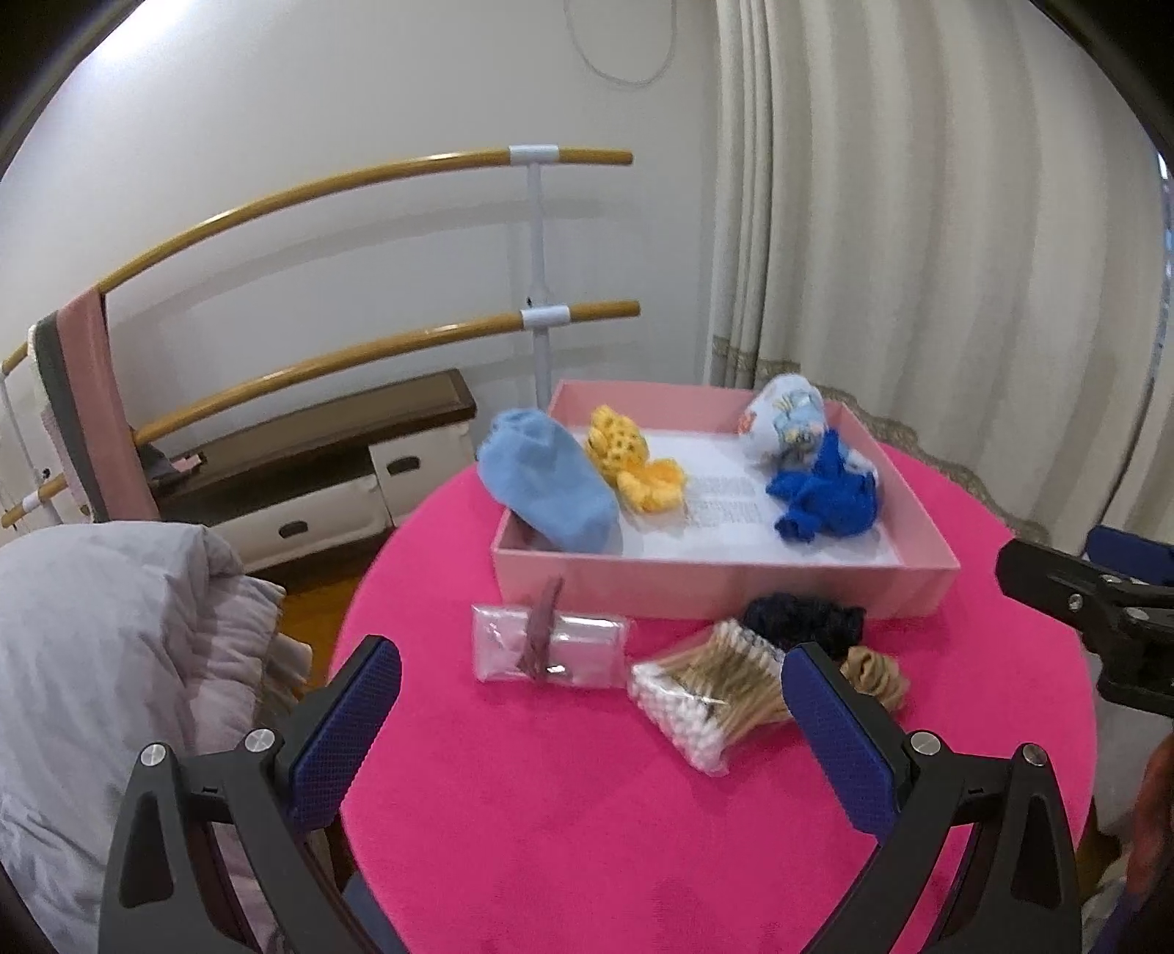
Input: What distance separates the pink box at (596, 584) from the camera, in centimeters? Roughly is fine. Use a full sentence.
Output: The pink box at (596, 584) has a depth from the camera of 30 centimeters.
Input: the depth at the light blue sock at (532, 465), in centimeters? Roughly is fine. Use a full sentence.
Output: The light blue sock at (532, 465) appears at a camera distance of 35 centimeters.
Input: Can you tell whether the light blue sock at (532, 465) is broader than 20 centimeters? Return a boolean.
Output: False
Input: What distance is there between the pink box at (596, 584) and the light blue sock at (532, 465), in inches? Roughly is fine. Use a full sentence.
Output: In the real scene, the pink box at (596, 584) and the light blue sock at (532, 465) are separated by 4 inches, point to point.
